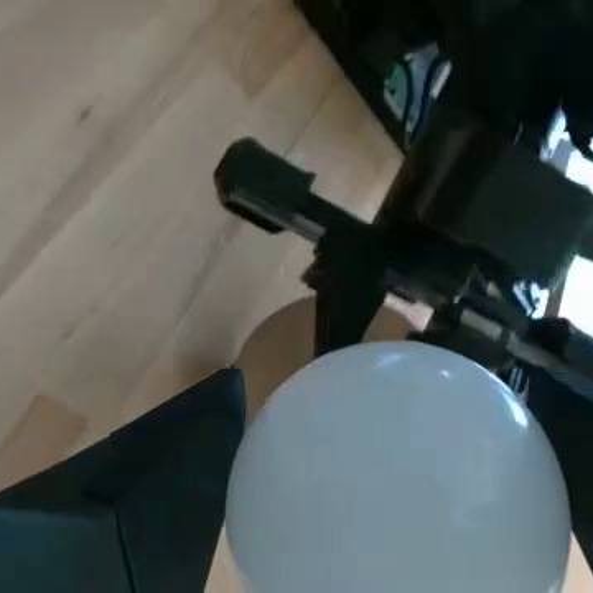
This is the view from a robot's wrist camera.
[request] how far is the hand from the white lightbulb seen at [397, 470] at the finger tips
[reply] Roughly 0.026 m.
